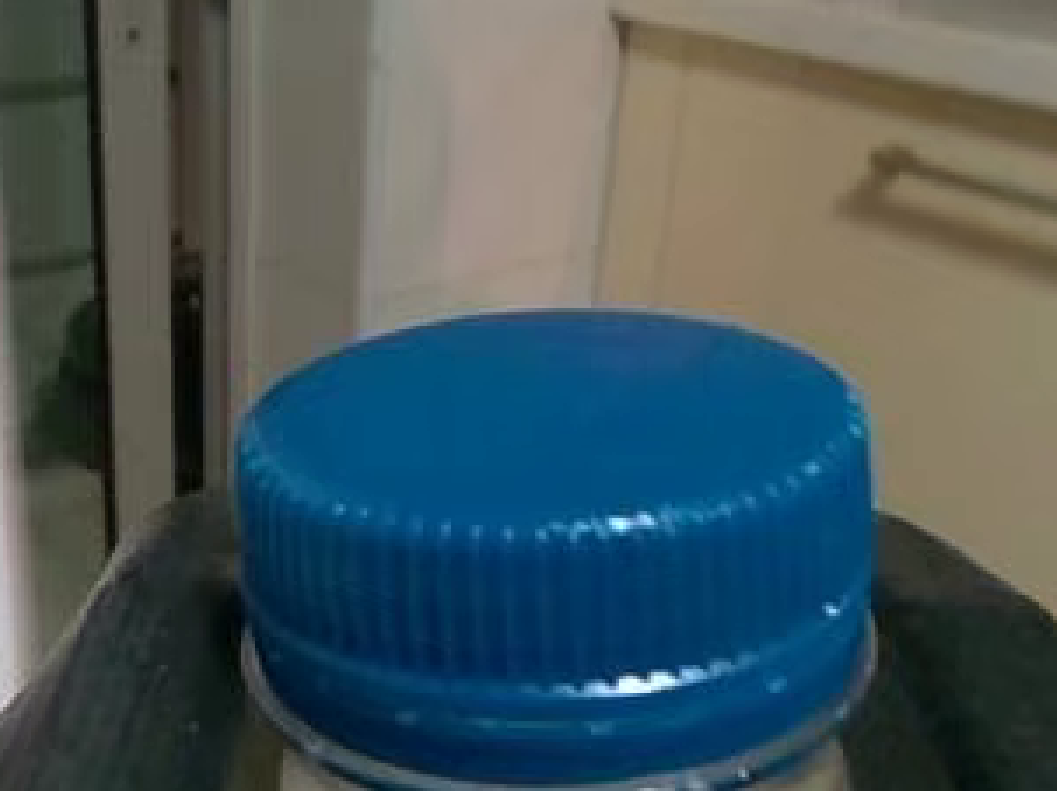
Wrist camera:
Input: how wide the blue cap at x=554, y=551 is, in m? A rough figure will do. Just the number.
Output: 0.03
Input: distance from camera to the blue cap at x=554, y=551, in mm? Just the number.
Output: 58
